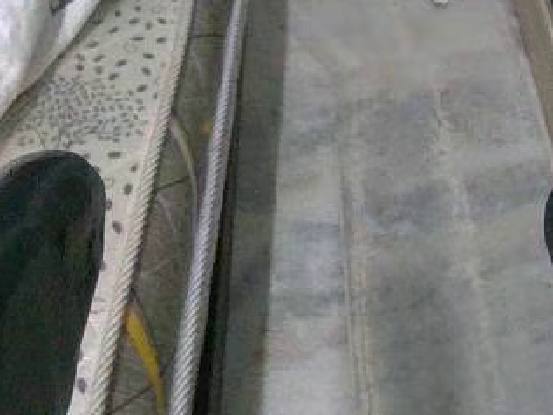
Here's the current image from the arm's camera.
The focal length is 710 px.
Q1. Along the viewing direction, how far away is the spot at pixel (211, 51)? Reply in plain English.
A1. That's 21.8 in.

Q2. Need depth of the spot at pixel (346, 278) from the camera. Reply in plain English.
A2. 34.3 in.

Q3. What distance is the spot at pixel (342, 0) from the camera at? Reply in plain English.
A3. The camera is 44.7 in from the spot at pixel (342, 0).

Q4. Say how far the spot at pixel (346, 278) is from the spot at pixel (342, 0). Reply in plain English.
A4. About 19.7 in.

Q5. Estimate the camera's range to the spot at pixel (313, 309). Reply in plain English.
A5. Depth: 33.4 in.

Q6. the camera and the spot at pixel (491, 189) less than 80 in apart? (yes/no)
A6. yes

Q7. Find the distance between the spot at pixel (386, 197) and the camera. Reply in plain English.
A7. 36.7 in.

